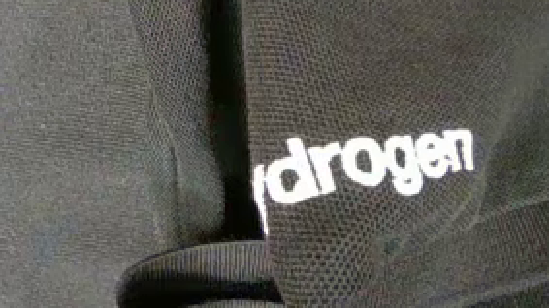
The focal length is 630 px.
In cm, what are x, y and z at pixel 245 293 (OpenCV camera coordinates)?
(-0.7, 3.3, 15.5)

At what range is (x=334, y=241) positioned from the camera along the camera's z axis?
100 mm

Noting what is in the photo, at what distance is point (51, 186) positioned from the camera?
0.180 m

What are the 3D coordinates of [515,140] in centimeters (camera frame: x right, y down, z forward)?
(5.5, -0.3, 13.9)

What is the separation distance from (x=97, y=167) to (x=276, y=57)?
8.7cm

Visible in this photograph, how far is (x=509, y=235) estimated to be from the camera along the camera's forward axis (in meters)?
0.147

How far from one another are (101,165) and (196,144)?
44 mm

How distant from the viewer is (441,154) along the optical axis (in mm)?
112

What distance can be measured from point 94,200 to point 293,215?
98mm

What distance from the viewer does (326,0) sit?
0.119 metres

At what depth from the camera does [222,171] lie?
5.93 inches

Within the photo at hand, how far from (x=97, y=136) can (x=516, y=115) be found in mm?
109

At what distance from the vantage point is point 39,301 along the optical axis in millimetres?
191

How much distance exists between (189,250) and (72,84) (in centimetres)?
5.7

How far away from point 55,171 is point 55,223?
1.6 cm

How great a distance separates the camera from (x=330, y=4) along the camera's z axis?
118 mm

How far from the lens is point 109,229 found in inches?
7.27

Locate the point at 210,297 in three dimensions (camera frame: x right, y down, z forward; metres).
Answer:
(-0.015, 0.034, 0.153)
